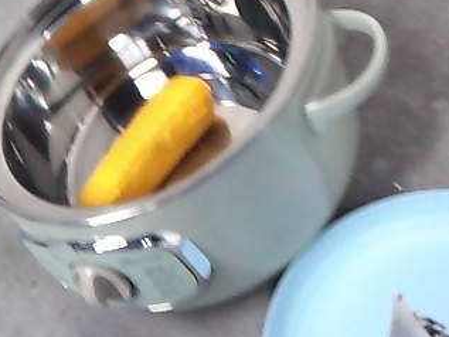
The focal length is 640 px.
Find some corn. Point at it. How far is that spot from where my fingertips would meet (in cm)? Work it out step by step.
Where the fingertips would meet: at (175, 327), depth ≈ 13.4 cm
Corn: at (148, 140), depth ≈ 42.7 cm
Forward = object depth - fingertip depth = 42.7 - 13.4 = 29.3 cm
Right of the fingertips ≈ -1.8 cm
Down from the fingertips ≈ -6.9 cm
Straight-line distance = √(forward² + right² + down²) = √(29.3² + (-1.8)² + (-6.9)²) = 30.2 cm
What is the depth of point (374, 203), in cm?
40.6
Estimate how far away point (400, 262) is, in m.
0.399
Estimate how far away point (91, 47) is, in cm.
48.0
